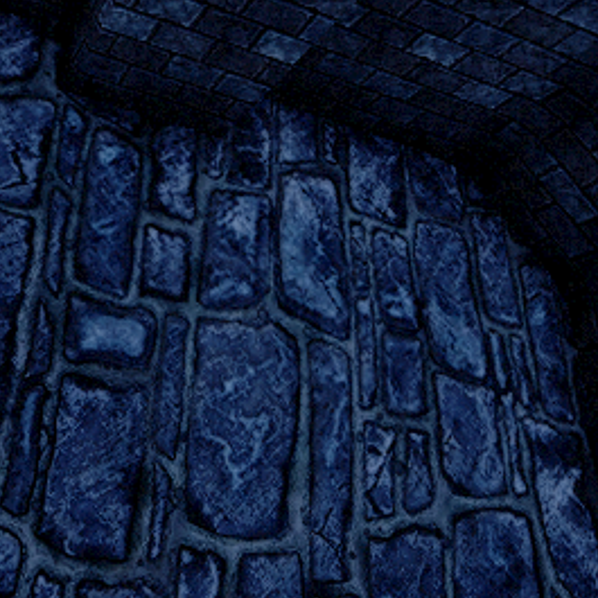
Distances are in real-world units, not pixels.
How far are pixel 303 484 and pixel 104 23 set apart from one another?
2.35 metres

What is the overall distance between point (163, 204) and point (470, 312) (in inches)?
79.7

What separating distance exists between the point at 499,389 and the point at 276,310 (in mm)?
1488

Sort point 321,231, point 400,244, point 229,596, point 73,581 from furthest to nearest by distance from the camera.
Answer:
point 400,244 → point 321,231 → point 229,596 → point 73,581

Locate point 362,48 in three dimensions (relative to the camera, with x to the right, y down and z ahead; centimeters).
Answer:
(34, -138, 389)

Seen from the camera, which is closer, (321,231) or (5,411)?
(5,411)

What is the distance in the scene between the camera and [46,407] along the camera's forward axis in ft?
10.1

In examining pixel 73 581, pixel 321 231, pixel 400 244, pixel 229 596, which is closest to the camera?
pixel 73 581

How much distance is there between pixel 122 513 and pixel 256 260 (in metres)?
1.42

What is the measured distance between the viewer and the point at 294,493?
11.9ft

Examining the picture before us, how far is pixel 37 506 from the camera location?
9.67 ft

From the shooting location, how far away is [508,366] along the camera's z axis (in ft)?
15.4

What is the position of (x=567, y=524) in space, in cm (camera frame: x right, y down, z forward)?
(138, 115, 453)

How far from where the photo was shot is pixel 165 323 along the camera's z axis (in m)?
3.49

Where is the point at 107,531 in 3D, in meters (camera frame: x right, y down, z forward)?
(-0.81, 0.93, 3.09)

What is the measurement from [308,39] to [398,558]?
2489 mm

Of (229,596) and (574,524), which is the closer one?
(229,596)

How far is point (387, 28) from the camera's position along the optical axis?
374 centimetres

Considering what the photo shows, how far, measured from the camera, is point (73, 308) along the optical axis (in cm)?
325

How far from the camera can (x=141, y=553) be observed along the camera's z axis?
10.3ft

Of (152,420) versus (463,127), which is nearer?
(152,420)

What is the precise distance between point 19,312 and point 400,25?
2400 millimetres

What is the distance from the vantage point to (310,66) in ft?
13.2
